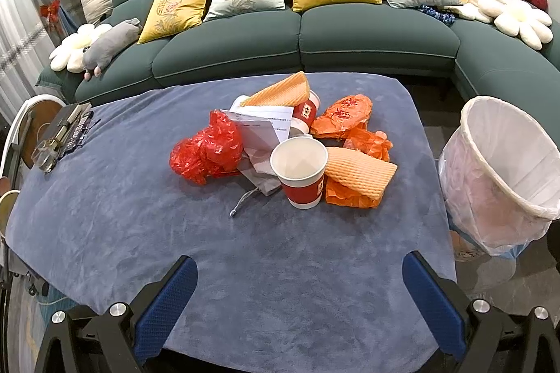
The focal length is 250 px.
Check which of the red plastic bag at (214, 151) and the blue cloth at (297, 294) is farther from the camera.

The red plastic bag.

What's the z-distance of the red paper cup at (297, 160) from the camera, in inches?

Approx. 12 inches.

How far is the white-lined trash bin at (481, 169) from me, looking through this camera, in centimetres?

Approx. 26 centimetres.

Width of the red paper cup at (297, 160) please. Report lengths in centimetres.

Approx. 6 centimetres.

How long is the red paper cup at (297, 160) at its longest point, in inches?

Approx. 4 inches.

